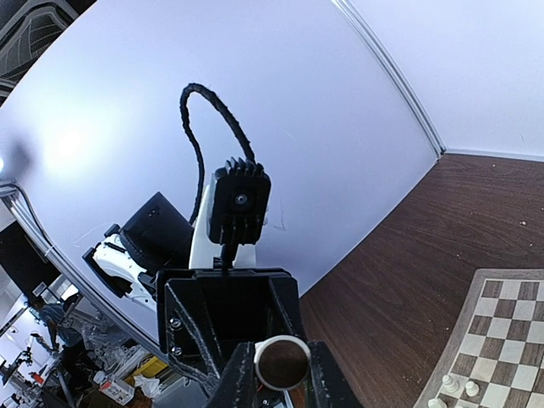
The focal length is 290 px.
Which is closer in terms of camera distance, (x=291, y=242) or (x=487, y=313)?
(x=487, y=313)

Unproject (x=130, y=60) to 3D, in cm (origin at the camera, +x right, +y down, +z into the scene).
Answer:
(-34.6, -33.4, 56.8)

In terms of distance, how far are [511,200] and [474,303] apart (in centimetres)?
25.0

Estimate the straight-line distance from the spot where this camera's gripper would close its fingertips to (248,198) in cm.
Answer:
10.7

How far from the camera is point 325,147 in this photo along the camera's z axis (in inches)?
28.38

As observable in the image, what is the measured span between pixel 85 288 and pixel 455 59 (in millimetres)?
1070

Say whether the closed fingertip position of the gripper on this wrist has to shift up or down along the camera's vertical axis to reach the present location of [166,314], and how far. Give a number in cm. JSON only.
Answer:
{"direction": "down", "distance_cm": 1.9}

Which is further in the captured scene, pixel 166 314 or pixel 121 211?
pixel 121 211

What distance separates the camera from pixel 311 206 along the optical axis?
739 millimetres

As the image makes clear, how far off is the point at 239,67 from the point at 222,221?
22.28 inches

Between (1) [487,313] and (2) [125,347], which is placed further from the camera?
(2) [125,347]

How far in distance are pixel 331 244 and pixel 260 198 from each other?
619 millimetres

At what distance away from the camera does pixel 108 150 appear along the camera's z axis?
1.955 feet

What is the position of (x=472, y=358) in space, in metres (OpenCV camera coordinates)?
(0.257, 0.205, 0.278)

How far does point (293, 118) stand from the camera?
69.0 cm

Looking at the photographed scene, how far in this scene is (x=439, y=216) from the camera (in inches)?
22.53

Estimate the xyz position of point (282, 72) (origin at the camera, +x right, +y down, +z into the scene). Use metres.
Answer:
(0.016, -0.318, 0.663)

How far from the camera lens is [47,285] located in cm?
64.6

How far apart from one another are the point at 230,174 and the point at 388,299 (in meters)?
0.46

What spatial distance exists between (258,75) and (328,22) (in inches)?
10.01

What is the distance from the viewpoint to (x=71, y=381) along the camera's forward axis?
2376 mm

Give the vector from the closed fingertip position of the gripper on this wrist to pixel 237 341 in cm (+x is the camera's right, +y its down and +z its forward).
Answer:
(-2.9, 4.5, 9.7)

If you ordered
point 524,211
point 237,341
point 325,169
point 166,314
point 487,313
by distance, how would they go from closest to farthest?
point 166,314, point 237,341, point 487,313, point 524,211, point 325,169

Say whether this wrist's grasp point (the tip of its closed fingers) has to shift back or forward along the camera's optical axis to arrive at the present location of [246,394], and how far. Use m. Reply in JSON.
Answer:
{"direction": "back", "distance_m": 0.028}

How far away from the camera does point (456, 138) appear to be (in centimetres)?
69.1

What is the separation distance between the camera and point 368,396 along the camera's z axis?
0.36 m

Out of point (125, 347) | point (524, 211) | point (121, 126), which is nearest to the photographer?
point (524, 211)
